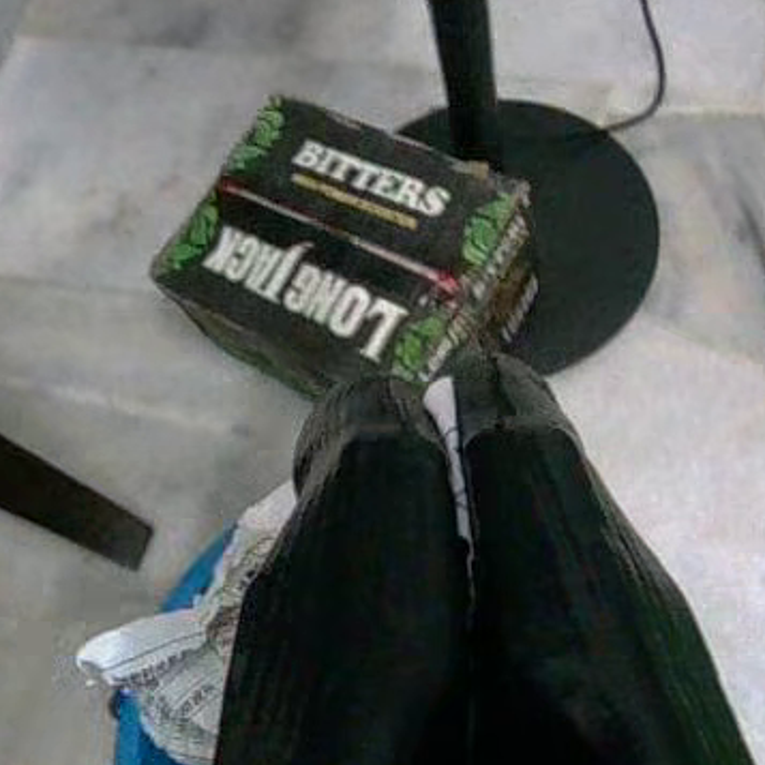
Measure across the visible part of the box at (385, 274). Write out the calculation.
Real span ≈ 26.1 cm
Edges: (195, 209), (519, 321)
Span in the image = sqrt((519 - 195)^2 + (321 - 209)^2) = 343 px
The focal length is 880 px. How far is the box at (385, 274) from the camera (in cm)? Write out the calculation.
Distance from the camera = focal length * real span / span in the image = 880 * 26.1 / 343 = 67.0 cm
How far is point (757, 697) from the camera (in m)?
0.598
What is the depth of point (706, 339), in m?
0.707
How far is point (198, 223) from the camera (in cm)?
65.8
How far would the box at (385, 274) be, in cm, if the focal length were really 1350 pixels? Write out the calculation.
Distance from the camera = focal length * real span / span in the image = 1350 * 26.1 / 343 = 102.7 cm
